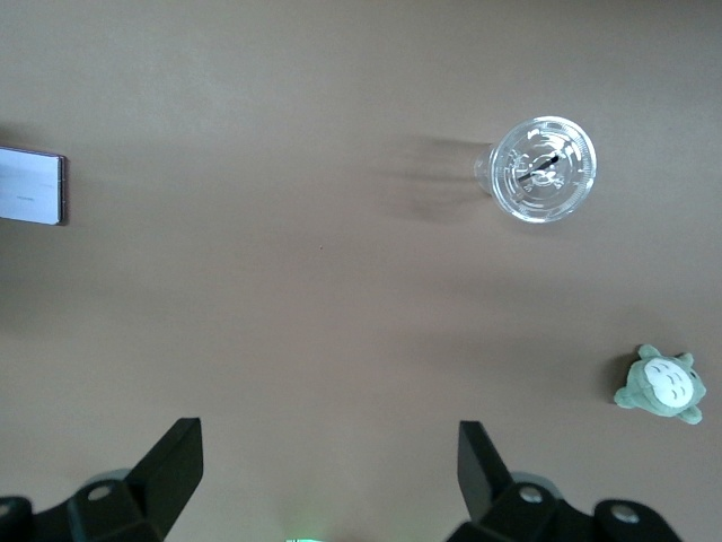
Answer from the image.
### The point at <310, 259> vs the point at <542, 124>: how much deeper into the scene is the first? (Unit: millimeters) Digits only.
179

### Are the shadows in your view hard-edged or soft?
The shadows are mostly soft and fall to the left of the objects.

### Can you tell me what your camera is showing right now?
I'm looking down at a plain beige-grey surface with a clear glass, a small plush toy and a flat phone-like object at the left edge, with my dark gripper fingers at the bottom.

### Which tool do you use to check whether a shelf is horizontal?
A spirit level.

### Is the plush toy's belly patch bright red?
No, the patch is white.

